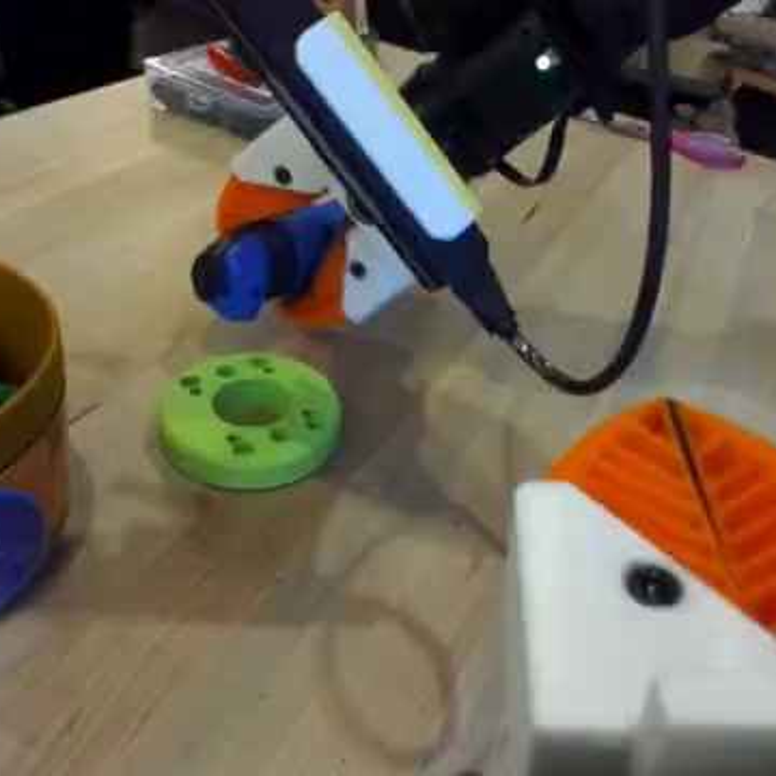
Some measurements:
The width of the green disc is 8.4 centimetres.
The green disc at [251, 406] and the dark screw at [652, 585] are 33.0 centimetres apart.
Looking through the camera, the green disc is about 41.1 centimetres away.
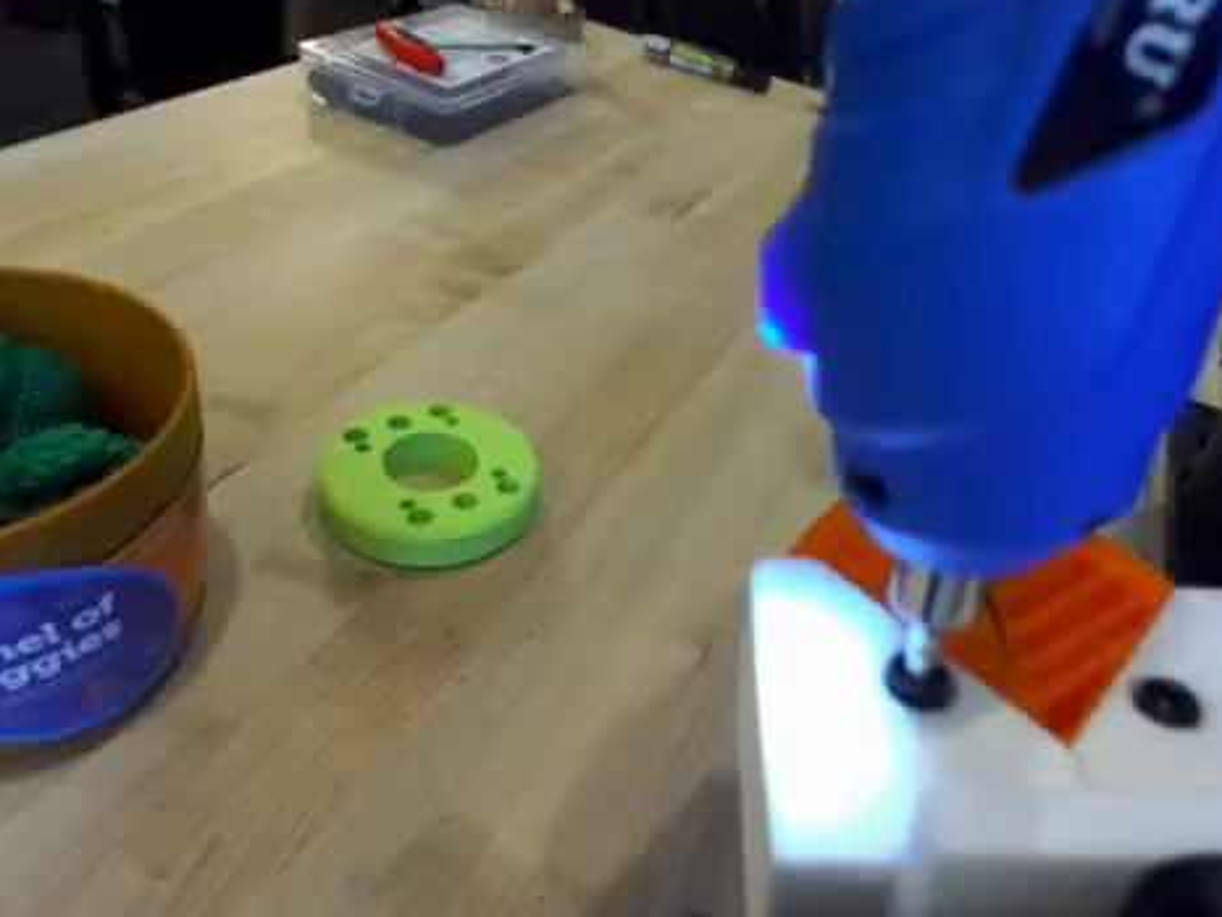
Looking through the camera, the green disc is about 41.1 centimetres away.
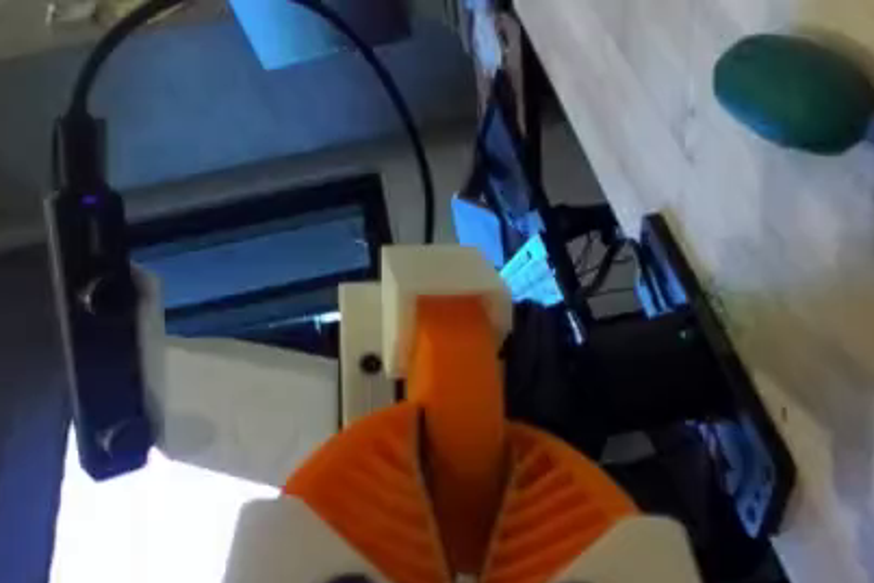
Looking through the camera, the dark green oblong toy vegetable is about 26.2 centimetres away.
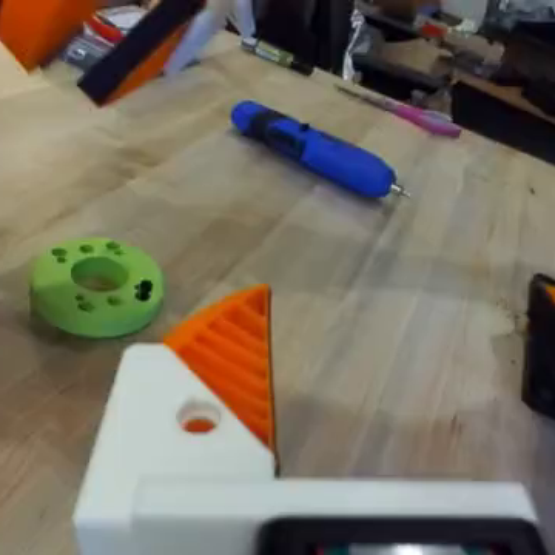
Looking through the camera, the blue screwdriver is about 60.3 centimetres away.
